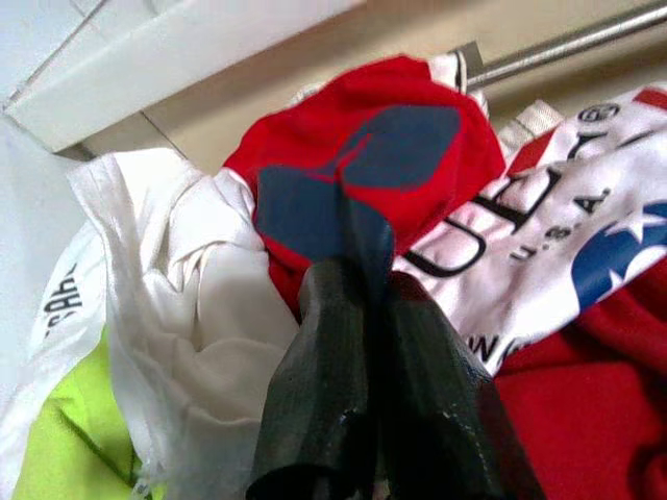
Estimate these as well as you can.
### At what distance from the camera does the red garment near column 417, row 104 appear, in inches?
7.3 in

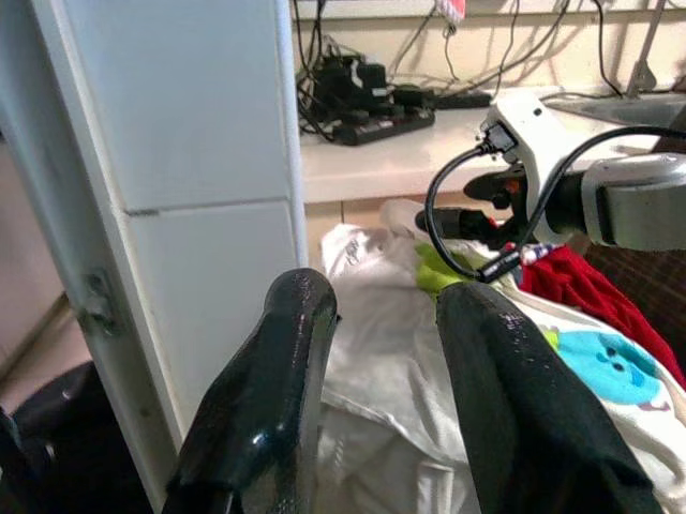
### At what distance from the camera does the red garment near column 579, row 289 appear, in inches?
18.8 in

